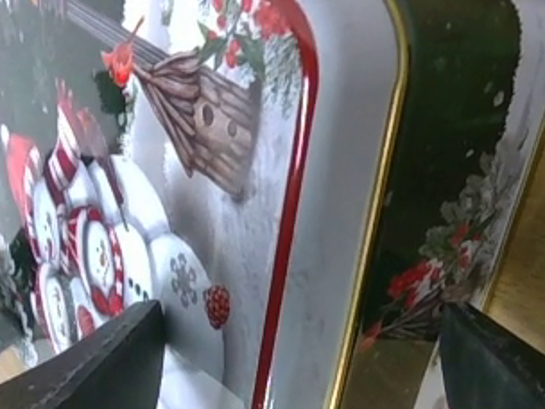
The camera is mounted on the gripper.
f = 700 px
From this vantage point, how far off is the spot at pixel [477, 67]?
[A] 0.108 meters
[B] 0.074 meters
[A]
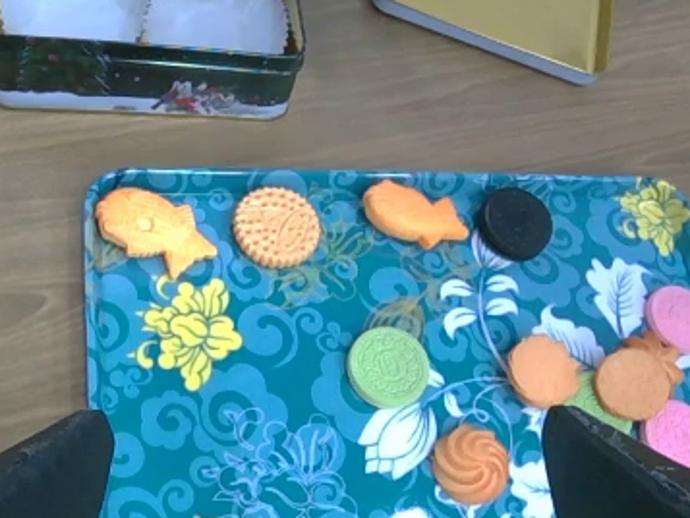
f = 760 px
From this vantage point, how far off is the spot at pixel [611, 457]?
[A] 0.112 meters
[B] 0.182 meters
[A]
